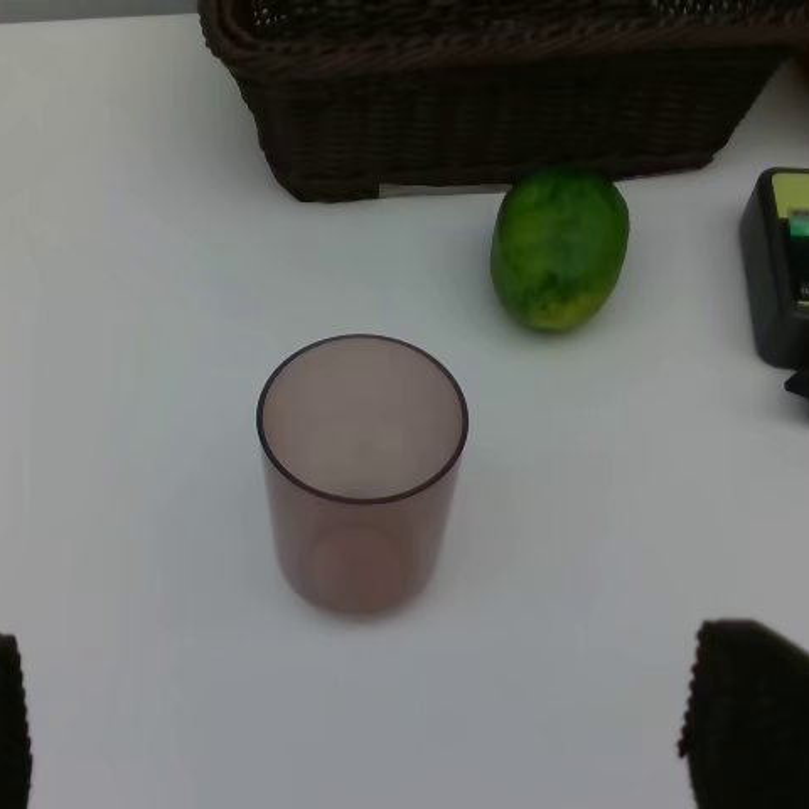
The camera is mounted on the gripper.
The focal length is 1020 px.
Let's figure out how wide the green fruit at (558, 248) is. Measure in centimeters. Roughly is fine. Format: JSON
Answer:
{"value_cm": 6}
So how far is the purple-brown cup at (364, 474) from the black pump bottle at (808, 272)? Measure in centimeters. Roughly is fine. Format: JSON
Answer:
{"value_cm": 22}
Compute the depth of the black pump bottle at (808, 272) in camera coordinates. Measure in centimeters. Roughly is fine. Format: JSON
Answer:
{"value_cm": 45}
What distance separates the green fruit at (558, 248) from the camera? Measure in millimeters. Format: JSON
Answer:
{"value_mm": 448}
